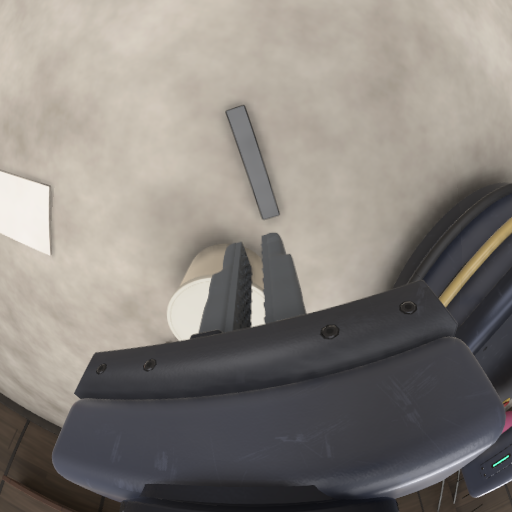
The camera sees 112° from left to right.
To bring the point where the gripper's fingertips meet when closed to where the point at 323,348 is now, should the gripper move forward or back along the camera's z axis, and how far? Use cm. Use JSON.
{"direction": "back", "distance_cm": 10.0}

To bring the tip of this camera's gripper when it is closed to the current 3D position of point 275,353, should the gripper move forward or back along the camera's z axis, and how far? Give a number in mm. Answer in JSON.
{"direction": "back", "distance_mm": 97}

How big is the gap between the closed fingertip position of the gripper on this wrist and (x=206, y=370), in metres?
0.10

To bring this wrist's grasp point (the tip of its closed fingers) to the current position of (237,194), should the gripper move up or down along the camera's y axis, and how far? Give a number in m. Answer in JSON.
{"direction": "up", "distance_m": 0.094}

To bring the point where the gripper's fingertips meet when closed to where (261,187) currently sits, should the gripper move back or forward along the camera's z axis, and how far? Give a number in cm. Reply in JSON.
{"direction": "forward", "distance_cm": 22.9}

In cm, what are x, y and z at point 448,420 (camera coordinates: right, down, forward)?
(3.3, 2.8, 3.0)

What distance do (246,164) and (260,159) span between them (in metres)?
0.02

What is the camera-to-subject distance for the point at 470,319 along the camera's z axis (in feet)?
0.81

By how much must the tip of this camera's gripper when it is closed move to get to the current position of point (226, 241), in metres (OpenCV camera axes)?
(-0.051, -0.023, 0.287)

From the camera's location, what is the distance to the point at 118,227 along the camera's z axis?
42.7 cm

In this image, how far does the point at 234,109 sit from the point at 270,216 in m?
0.17

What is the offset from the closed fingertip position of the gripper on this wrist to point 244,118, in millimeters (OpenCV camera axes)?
(-17, -192, 178)

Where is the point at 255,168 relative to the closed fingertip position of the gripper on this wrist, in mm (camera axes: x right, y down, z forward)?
(-1, -127, 215)

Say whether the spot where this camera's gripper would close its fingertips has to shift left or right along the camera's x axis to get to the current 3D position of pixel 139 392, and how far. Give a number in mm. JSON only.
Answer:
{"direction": "left", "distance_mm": 31}

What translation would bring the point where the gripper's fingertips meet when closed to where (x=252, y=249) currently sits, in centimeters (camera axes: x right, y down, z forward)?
(-0.6, -0.9, 29.5)

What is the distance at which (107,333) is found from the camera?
0.56 m

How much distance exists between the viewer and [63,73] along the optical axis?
0.28m

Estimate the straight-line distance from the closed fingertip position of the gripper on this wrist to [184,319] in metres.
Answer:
0.26

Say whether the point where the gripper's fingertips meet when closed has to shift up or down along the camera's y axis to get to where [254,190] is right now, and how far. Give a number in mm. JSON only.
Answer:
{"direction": "up", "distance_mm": 97}

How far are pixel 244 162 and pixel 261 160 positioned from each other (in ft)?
0.08
